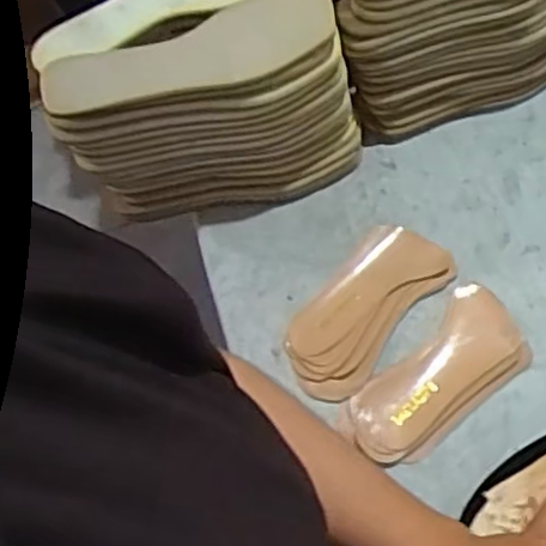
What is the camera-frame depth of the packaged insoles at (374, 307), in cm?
70.2
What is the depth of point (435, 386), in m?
0.65
